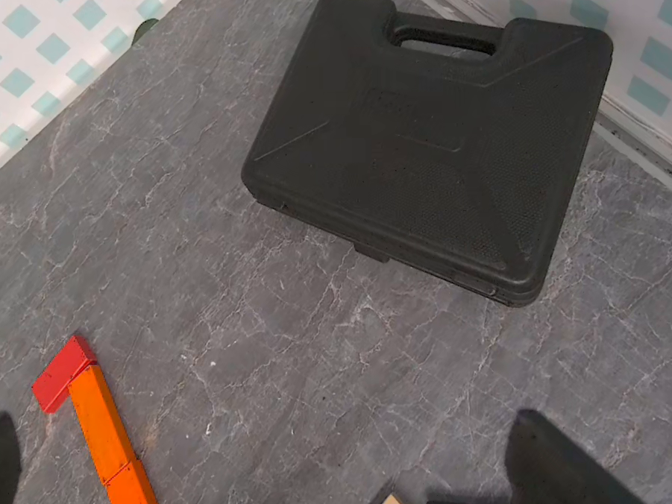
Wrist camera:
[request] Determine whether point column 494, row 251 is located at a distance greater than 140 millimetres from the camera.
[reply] yes
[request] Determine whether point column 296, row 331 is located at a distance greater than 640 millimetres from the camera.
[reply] no
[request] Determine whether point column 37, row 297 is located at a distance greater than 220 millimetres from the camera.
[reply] yes
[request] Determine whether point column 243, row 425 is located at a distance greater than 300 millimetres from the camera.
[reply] yes
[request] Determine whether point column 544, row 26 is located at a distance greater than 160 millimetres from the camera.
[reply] yes
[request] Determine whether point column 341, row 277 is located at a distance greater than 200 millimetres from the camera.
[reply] yes
